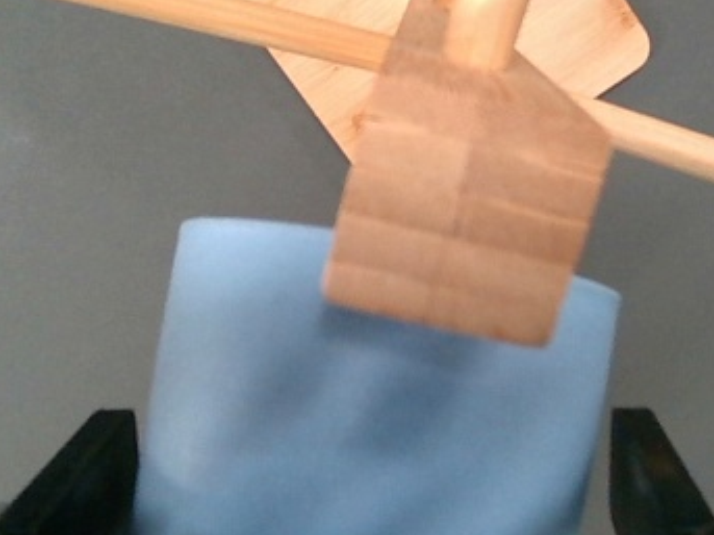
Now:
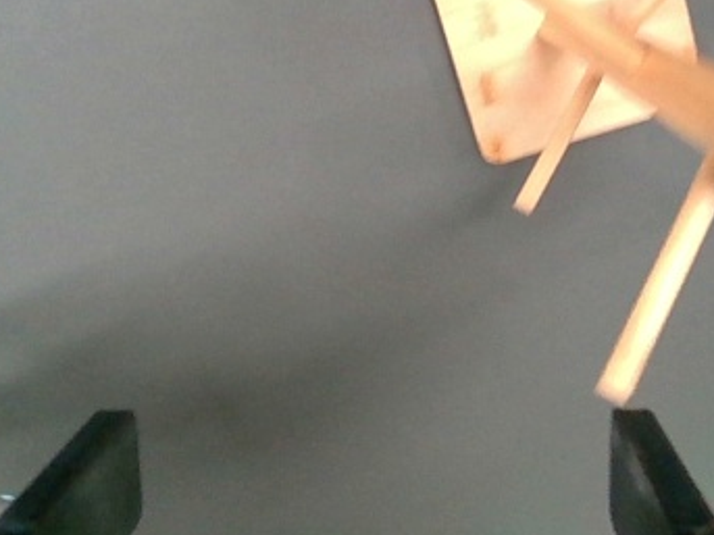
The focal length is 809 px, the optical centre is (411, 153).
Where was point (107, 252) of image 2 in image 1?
[6, 463]
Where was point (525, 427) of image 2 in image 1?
[586, 525]
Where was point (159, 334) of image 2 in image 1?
out of view
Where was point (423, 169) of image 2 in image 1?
hidden
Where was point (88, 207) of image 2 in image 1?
out of view
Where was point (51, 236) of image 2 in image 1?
out of view
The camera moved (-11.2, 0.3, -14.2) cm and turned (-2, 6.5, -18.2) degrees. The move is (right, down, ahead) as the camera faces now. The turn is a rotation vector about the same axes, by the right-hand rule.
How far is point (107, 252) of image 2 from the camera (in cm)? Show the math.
Same point in image 1: (6, 463)
Lens distortion: small
Without the rotation = (6, 463) rotated by (2, -6.5, 18.2) degrees = (-189, 288)
Parallax in x = -189 − 107 = -296 px
Pixels from centre = -189 − 411 = -600 px
Depth = (focal length × move right − pixels from centre × move ahead) / parallax = (809 × (-11.2) − (-600) × (-14.2)) / (-296) = (-9060.8 − 8520) / (-296) = -17580.8 / (-296) = 59.4 cm
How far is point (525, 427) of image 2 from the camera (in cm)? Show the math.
Same point in image 1: (586, 525)
Lens distortion: small
Without the rotation = (586, 525) rotated by (2, -6.5, 18.2) degrees = (375, 509)
Parallax in x = 375 − 525 = -150 px
Pixels from centre = 375 − 411 = -36 px
Depth = (focal length × move right − pixels from centre × move ahead) / parallax = (809 × (-11.2) − (-36) × (-14.2)) / (-150) = (-9060.8 − 511.2) / (-150) = -9572 / (-150) = 63.8 cm
